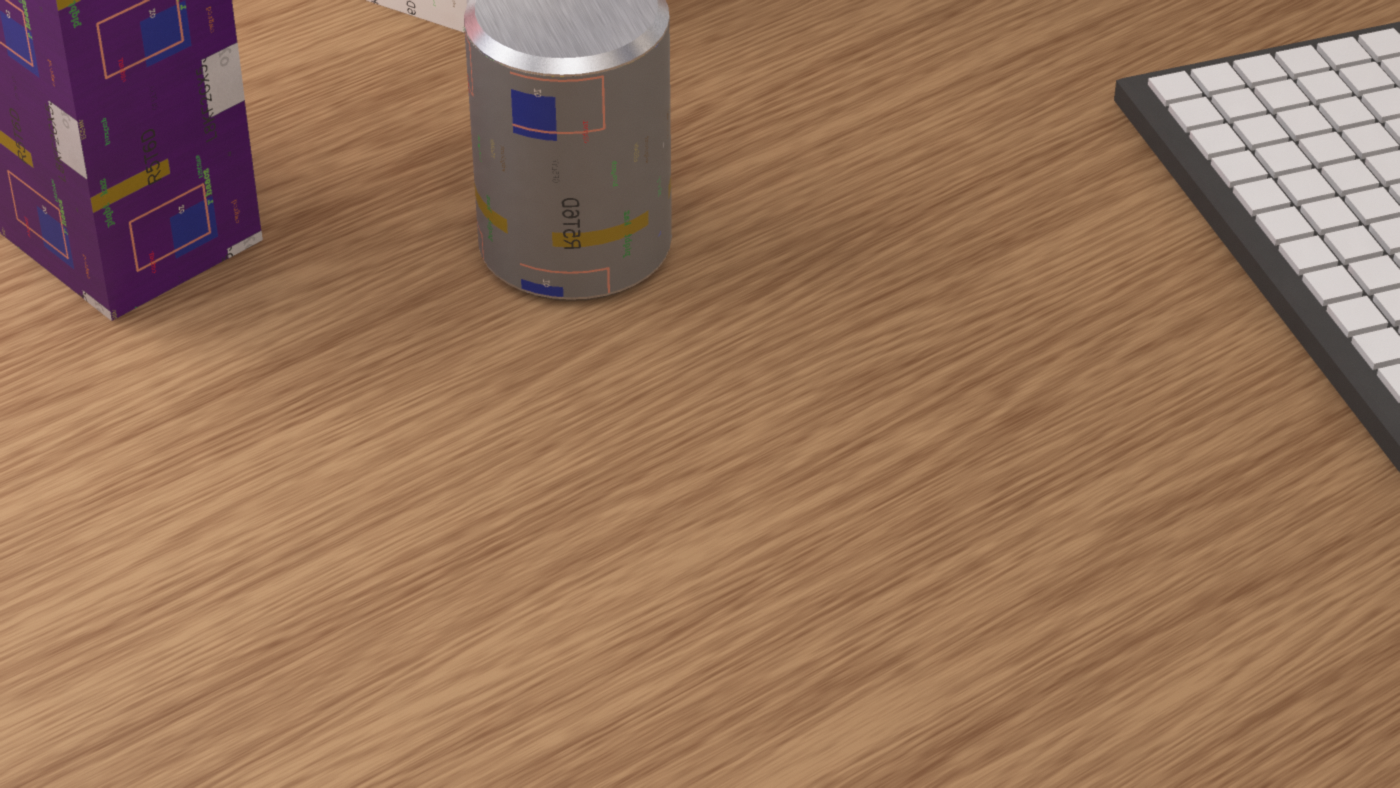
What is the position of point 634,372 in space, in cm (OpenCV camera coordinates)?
(-2.4, -0.8, 106.8)

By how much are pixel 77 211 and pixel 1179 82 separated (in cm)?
43.8

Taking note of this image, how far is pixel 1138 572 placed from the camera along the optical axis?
99.0 cm

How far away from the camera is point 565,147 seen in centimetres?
104.7

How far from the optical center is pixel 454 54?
122.2 centimetres

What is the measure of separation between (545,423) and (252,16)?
293mm

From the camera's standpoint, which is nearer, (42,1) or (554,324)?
(42,1)

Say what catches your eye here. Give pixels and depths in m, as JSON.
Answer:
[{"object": "can", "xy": [570, 142], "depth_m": 1.046}]

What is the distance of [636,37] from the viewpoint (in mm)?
1037

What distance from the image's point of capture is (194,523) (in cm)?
100.8

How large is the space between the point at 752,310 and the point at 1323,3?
1.054 feet

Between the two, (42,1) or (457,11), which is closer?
(42,1)

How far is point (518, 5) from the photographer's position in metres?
1.052

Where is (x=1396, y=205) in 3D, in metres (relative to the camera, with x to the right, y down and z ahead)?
(0.266, -0.072, 1.115)

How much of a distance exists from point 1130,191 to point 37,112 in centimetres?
42.0

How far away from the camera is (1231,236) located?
1.114 m

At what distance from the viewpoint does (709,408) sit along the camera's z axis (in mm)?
1053

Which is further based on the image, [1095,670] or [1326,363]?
[1326,363]
